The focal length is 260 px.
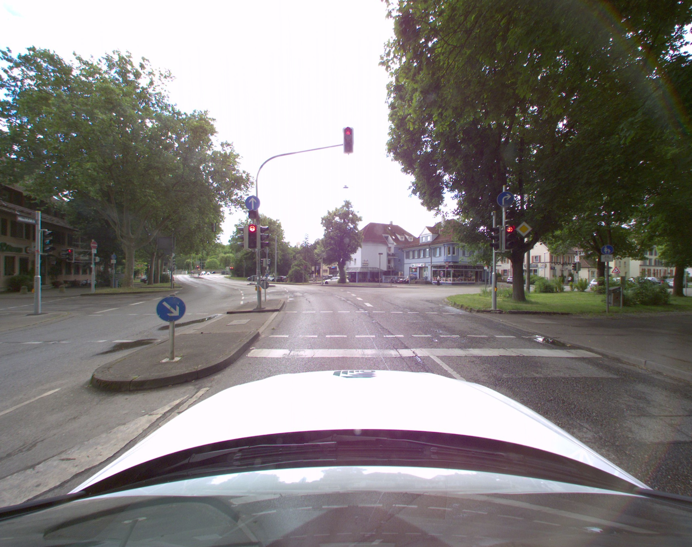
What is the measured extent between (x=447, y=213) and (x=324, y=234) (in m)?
21.5

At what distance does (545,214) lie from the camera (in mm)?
12470

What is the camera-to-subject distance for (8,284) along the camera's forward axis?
2106 centimetres

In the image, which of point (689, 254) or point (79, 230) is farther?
point (79, 230)

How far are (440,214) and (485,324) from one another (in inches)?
392

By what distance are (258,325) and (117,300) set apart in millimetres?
15678

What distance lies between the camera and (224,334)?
5879 mm

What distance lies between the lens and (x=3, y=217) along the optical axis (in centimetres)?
2067

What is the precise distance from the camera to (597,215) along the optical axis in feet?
30.0

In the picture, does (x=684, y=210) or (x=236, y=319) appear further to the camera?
(x=684, y=210)

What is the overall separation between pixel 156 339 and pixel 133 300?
13874 millimetres

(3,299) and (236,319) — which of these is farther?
(3,299)

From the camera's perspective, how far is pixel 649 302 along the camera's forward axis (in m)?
13.9

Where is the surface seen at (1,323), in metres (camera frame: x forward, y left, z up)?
(8.63, 11.64, -1.68)

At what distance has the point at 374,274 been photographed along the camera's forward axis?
60.4m

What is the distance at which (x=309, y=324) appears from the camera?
7551mm

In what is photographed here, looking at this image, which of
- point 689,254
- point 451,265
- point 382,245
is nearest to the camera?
point 689,254

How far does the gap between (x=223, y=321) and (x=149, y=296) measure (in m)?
15.2

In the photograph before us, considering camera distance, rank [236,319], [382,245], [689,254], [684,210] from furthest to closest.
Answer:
1. [382,245]
2. [689,254]
3. [684,210]
4. [236,319]

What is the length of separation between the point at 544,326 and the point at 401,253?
179ft

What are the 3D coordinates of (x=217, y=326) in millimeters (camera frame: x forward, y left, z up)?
(7595, 3921, -1583)

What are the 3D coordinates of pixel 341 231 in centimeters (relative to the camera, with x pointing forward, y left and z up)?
(3532, 131, 538)

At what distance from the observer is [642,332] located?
23.1 ft
